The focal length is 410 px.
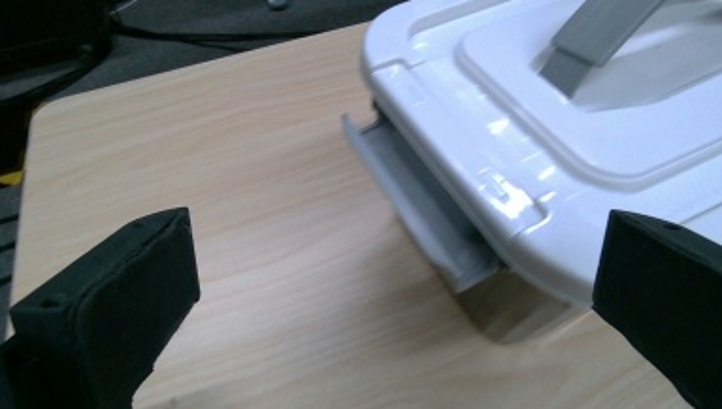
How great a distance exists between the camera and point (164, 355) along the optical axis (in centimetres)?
23.9

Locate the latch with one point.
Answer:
(425, 206)

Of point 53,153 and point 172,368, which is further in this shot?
point 53,153

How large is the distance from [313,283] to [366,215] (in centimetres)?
6.1

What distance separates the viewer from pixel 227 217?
0.293 meters

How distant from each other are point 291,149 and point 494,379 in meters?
0.217

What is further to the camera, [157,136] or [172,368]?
[157,136]

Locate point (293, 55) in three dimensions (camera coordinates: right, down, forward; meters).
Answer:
(-0.067, -0.146, 0.400)

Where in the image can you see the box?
[562,117]

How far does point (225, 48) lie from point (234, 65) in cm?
120.5

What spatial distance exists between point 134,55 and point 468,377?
162.2cm

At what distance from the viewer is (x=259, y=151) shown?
12.92 inches

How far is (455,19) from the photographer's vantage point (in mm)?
200

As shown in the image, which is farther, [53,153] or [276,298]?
[53,153]

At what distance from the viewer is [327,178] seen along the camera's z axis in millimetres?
310

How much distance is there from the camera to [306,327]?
0.807 feet

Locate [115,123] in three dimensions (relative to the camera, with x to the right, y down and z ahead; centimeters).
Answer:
(-21.3, -7.1, 35.2)

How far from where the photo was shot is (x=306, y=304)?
25.4 cm

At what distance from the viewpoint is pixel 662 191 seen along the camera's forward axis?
0.489ft
